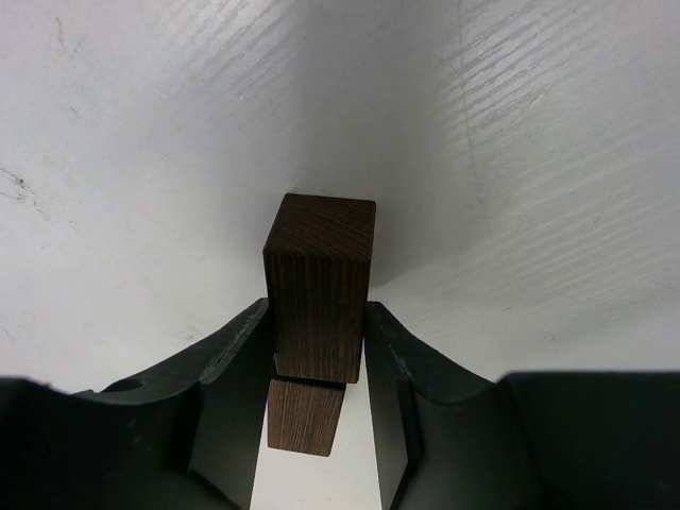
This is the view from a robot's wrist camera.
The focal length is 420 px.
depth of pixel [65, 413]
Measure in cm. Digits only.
4.0
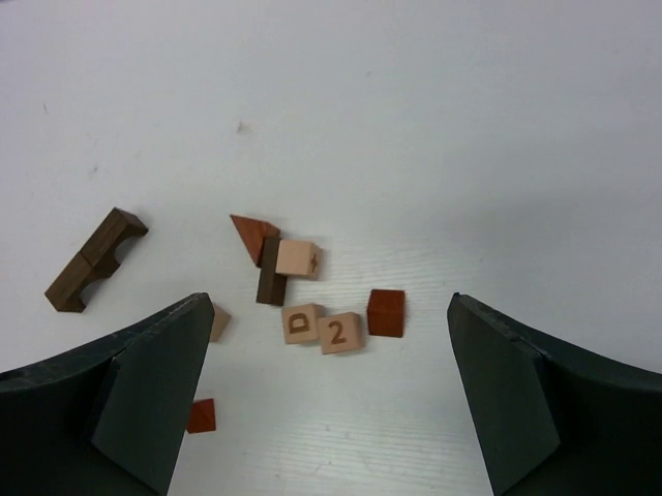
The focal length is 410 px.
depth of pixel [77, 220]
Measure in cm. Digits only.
46.5
